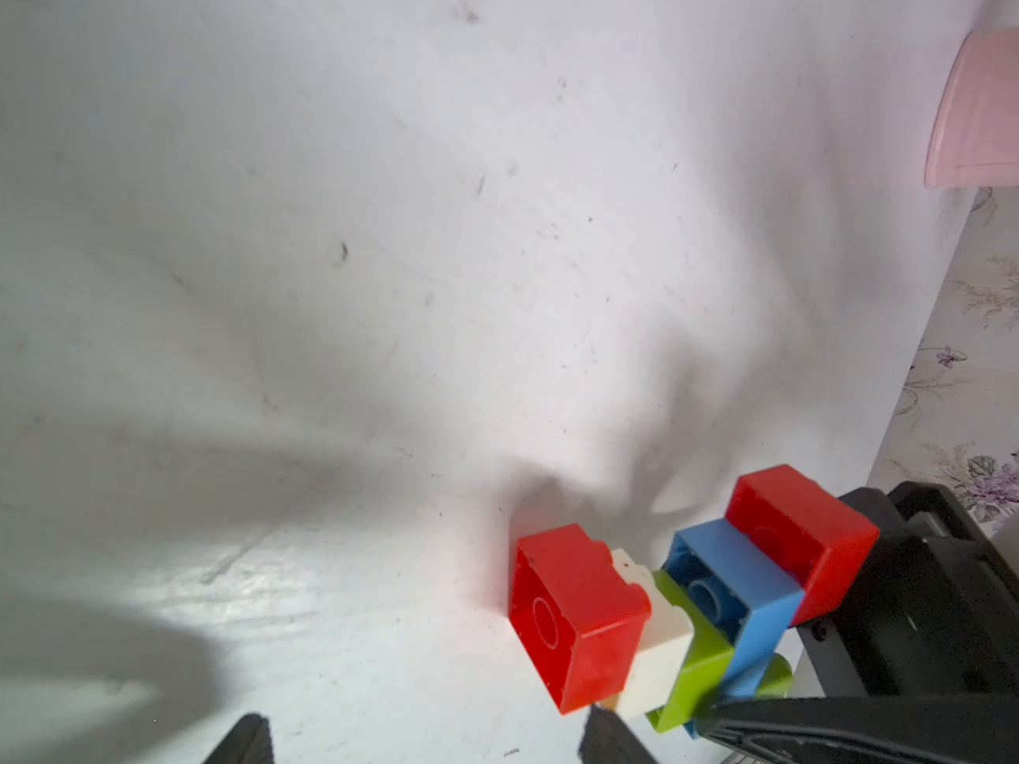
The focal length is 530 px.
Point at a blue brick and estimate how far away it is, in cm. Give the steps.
Pixel: (741, 589)
Edge pixels: (707, 617), (793, 578)
Apparent size = √((793 − 707)² + (617 − 578)²) = 94 px
Physical size ≈ 2.7 cm
Depth = focal length × physical size ÷ apparent size = 530 × 2.7 ÷ 94 = 15.2 cm
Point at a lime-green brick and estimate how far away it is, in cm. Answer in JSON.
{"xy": [710, 654], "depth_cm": 15.0}
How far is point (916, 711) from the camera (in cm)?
14.7
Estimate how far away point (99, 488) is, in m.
0.08
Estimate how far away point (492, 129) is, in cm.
10.1
